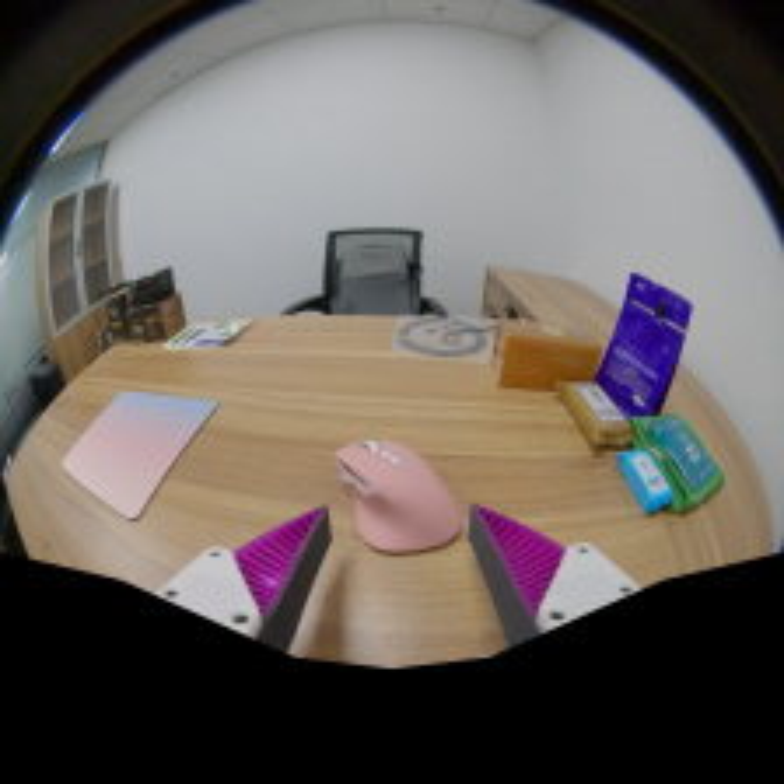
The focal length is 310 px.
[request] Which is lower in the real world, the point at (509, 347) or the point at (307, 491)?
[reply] point at (307, 491)
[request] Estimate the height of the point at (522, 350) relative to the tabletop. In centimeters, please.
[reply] 5.6
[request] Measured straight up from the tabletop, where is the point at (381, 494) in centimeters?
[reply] 3.9
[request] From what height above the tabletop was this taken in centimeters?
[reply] 21.4
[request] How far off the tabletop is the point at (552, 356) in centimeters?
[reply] 5.2
